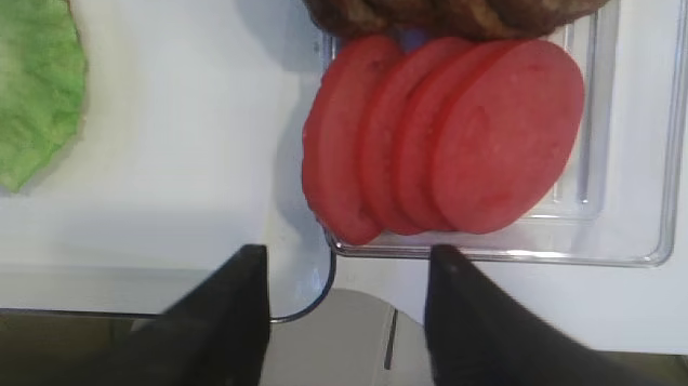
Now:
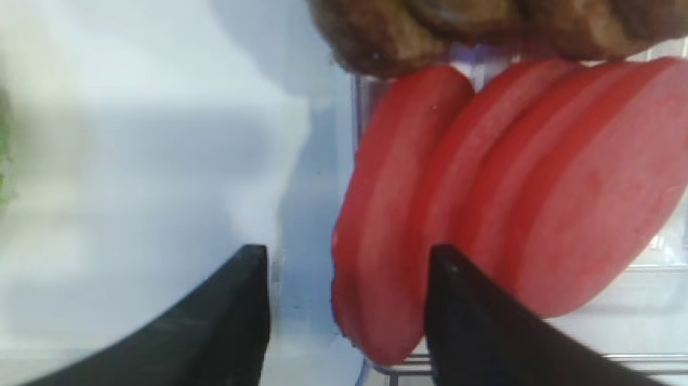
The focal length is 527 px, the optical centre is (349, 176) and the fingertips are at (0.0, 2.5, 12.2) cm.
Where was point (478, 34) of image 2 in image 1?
[402, 12]
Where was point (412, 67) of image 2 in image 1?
[360, 30]
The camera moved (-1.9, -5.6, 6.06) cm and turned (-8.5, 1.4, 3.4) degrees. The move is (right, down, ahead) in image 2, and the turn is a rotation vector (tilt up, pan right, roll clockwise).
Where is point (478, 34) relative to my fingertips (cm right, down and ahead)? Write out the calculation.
In image 1: (402, 12)
Lens distortion: small
With the camera's turn undone = (402, 12) rotated by (8.5, -1.4, -3.4) degrees = (379, -81)
Disparity in y = -81 - 34 = -115 px
Pixels from centre = -81 - 176 = -257 px
Depth = (focal length * move down - pixels from centre * move ahead) / disparity = (527 * (-5.6) - (-257) * 6.06) / (-115) = (-2951.2 - (-1557.42)) / (-115) = -1393.78 / (-115) = 12.1 cm
Right of the camera = (x - centre x) * depth / focal length = (478 - 349) * 12.1 / 527 = 3.0 cm
Down from the camera = (y - centre y) * depth / focal length = (34 - 176) * 12.1 / 527 = -3.3 cm
From the fingertips = (right, down, depth) - fingertips = (3.0, -3.3, 12.1) - (0.0, 2.5, 12.2) = (3.0, -5.8, -0.1) cm
If I closed now, would that point be between the fingertips? no
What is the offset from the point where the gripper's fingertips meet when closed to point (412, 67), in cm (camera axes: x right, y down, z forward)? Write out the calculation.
In image 1: (360, 30)
Lens distortion: small
With the camera's turn undone = (360, 30) rotated by (8.5, -1.4, -3.4) degrees = (336, -58)
Disparity in y = -58 - 67 = -125 px
Pixels from centre = -58 - 176 = -234 px
Depth = (focal length * move down - pixels from centre * move ahead) / disparity = (527 * (-5.6) - (-234) * 6.06) / (-125) = (-2951.2 - (-1418.04)) / (-125) = -1533.16 / (-125) = 12.3 cm
Right of the camera = (x - centre x) * depth / focal length = (412 - 349) * 12.3 / 527 = 1.5 cm
Down from the camera = (y - centre y) * depth / focal length = (67 - 176) * 12.3 / 527 = -2.5 cm
From the fingertips = (right, down, depth) - fingertips = (1.5, -2.5, 12.3) - (0.0, 2.5, 12.2) = (1.5, -5.0, 0.1) cm
If I closed now, would that point be between the fingertips? no
